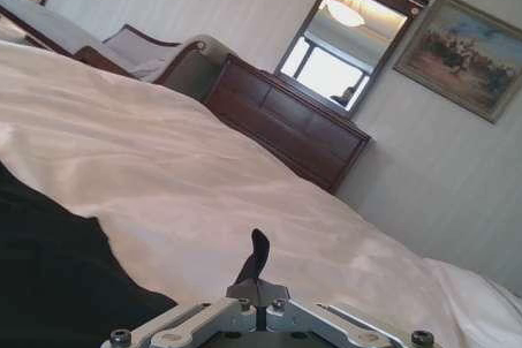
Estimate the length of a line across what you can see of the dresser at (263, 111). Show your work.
Real size ~ 108.2 cm
Endpoints: (216, 82), (352, 165)
Size in the image = sqrt((352 - 216)**2 + (165 - 82)**2) = 159 px
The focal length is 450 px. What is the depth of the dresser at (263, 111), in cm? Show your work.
Depth = focal length * real size / size in the image = 450 * 108.2 / 159 = 306.2 cm
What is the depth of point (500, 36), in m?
2.92
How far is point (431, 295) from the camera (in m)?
0.93
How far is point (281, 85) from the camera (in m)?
2.98
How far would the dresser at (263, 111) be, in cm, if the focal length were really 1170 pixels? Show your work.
Depth = focal length * real size / size in the image = 1170 * 108.2 / 159 = 796.2 cm
